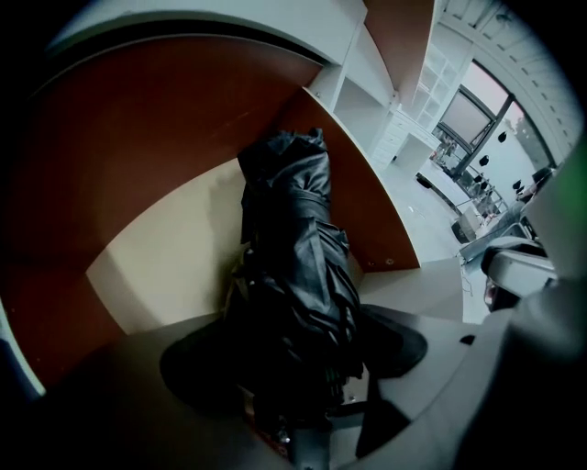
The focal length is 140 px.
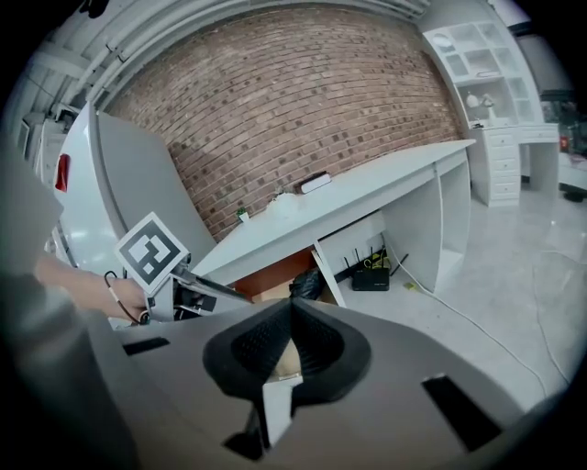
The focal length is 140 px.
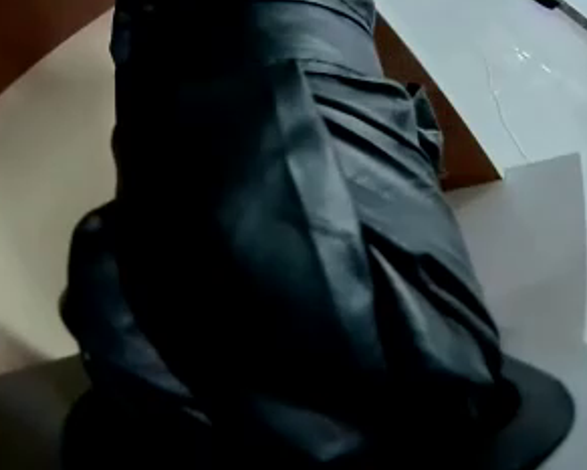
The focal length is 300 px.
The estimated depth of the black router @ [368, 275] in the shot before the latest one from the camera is 88.9 cm.
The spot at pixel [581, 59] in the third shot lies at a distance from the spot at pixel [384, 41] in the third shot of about 242.2 cm.
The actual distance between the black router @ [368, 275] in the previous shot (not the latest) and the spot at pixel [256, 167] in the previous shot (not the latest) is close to 103.5 cm.
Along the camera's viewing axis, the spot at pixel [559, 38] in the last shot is 132.2 cm out.
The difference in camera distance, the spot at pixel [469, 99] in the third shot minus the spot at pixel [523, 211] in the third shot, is 73.3 cm.
